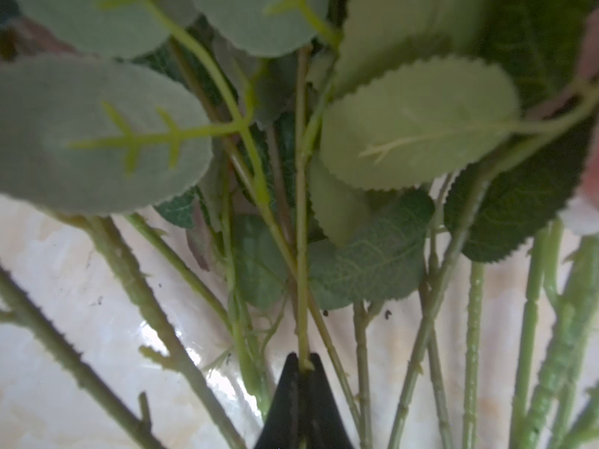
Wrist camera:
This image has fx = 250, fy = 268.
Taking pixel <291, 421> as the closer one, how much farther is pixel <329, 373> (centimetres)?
5 centimetres
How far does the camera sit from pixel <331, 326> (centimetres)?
12 centimetres
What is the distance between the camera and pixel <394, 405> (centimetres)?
12 centimetres
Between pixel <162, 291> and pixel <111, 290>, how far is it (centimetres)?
2 centimetres
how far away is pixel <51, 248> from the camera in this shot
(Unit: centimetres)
10 centimetres
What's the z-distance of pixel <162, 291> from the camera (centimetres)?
11 centimetres
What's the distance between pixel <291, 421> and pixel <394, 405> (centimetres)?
8 centimetres
